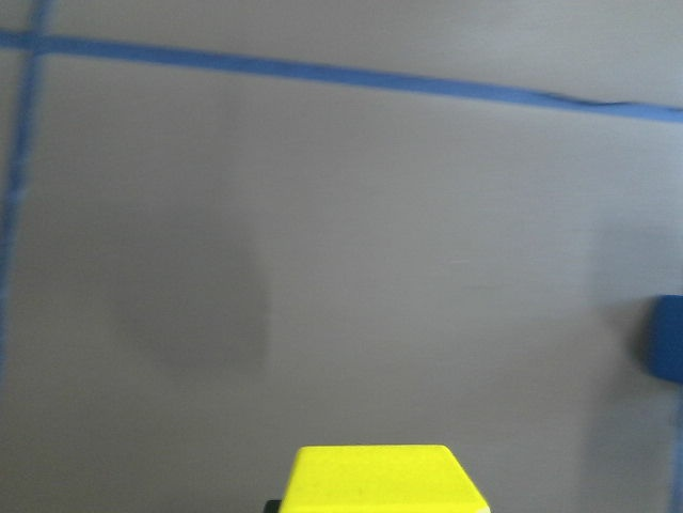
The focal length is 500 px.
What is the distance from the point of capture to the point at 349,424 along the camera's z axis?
0.903ft

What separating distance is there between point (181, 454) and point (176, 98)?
19.0cm

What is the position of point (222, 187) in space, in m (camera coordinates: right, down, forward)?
(-0.065, -0.039, 0.270)

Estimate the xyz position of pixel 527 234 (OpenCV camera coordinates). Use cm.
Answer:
(10.9, -1.5, 29.0)

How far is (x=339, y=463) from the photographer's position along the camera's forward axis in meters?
0.142

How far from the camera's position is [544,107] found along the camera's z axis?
29.3 cm

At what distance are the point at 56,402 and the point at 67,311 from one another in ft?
0.156

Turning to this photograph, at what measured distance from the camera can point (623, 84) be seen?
299mm

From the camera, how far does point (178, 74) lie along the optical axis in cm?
26.8

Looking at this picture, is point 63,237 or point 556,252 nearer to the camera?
point 63,237

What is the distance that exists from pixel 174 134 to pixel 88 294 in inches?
3.79

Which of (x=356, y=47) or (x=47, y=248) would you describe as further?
(x=356, y=47)

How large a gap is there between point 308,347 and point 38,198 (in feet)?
0.533

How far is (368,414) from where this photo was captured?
0.277 meters

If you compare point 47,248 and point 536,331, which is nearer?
point 47,248

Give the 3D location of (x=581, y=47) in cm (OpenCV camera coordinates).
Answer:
(14.3, -12.6, 29.6)

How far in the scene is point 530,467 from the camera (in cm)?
28.7

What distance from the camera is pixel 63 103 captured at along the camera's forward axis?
0.857 ft

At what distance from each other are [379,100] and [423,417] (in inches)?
7.10

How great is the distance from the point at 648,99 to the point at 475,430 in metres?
0.224

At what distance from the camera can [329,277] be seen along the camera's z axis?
276mm
